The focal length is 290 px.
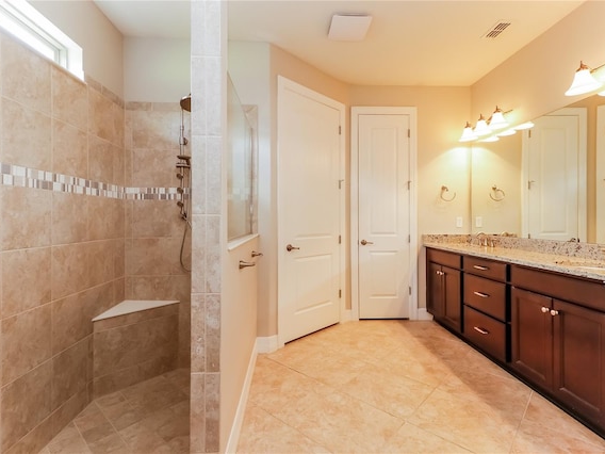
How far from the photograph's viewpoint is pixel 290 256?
2.74 meters

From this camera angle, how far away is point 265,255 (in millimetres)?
2575

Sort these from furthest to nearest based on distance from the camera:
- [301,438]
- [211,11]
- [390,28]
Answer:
[390,28] → [301,438] → [211,11]

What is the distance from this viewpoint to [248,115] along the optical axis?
251cm

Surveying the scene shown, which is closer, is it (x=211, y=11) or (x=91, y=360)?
(x=211, y=11)

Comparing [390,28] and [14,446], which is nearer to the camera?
[14,446]

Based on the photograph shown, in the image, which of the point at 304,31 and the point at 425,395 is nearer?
the point at 425,395

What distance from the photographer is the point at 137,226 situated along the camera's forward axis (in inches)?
94.0

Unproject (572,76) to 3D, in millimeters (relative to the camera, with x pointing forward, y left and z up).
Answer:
(2124, -2028, 1130)

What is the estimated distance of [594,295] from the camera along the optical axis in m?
1.47

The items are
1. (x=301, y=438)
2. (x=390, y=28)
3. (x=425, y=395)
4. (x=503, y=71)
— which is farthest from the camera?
(x=503, y=71)

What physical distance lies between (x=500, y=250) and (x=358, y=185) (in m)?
1.51

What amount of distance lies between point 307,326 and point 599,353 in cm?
208

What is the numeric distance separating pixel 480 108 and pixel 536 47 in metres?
0.76

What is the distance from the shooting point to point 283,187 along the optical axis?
2.66m

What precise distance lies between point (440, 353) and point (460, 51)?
2720 millimetres

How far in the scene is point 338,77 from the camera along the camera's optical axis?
3128mm

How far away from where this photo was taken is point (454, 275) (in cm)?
273

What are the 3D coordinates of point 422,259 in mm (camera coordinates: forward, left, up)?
(3332, -1400, -379)

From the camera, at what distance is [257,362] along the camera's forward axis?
2341mm

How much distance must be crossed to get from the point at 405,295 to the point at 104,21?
12.2 ft

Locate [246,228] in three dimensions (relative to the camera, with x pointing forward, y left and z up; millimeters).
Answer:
(2247, 430, -13)

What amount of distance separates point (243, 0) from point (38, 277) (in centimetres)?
217
